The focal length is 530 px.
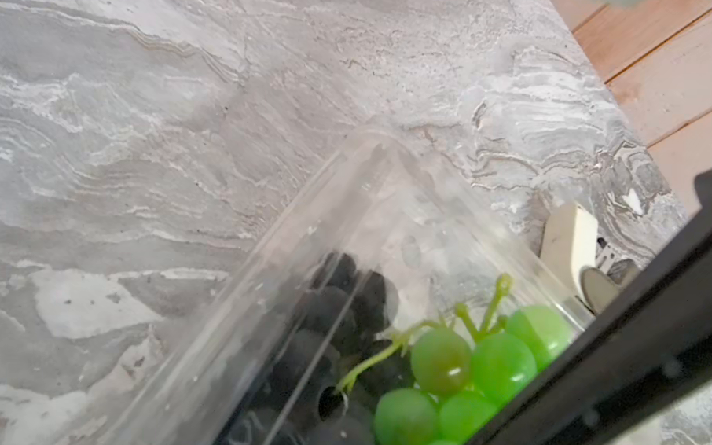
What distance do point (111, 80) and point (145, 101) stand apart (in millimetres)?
13

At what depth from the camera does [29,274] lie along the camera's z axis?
14.6 centimetres

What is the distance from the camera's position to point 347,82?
0.835ft

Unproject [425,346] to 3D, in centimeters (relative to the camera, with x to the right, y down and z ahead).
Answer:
(1.9, 3.4, 15.5)

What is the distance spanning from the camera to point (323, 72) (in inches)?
9.73

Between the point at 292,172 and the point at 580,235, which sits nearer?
the point at 292,172

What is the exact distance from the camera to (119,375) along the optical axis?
0.492 ft

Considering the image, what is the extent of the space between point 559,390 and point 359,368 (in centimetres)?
5.7

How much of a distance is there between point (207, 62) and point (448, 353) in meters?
0.142

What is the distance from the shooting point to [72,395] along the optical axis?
14.1 centimetres

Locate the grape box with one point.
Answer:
[362,226]

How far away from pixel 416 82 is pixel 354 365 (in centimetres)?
18.1

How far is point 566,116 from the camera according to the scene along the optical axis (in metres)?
0.367

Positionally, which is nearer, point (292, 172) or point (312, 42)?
point (292, 172)

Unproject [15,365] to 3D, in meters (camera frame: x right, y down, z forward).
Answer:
(-0.092, 0.036, 0.136)

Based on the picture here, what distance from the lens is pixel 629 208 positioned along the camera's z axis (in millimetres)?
367

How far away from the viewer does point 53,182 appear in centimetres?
15.9

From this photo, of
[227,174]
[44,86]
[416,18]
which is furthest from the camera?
[416,18]
